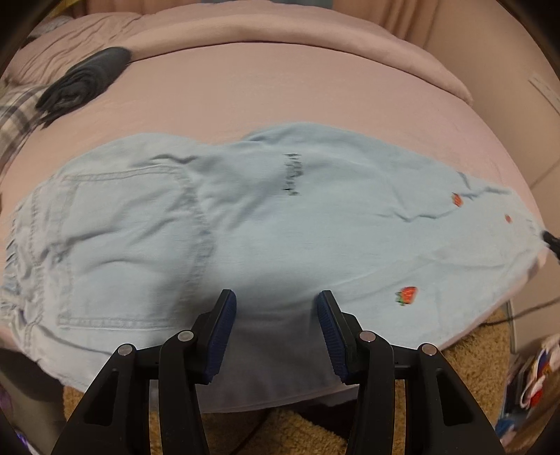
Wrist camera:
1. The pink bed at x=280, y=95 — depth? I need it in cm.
23.7 centimeters.
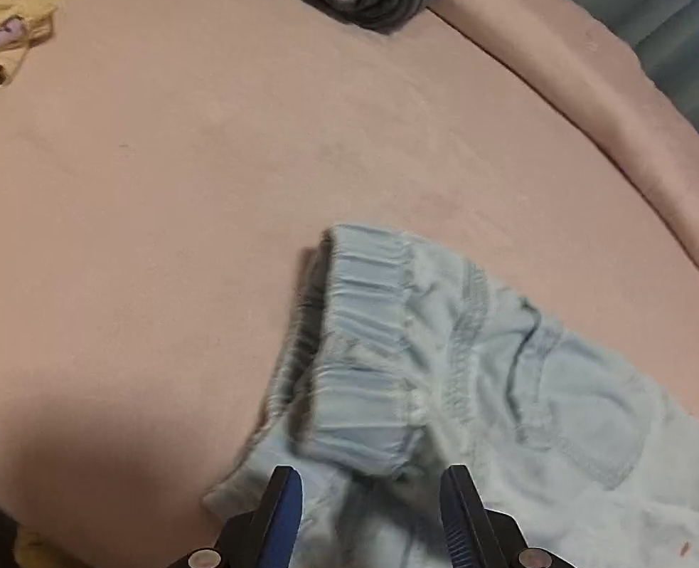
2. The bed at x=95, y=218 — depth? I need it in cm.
16.6 centimeters.
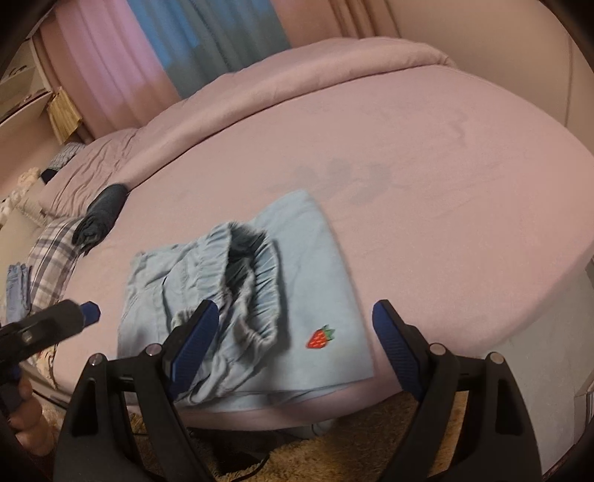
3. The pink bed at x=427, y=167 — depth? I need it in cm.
22.2 centimeters.
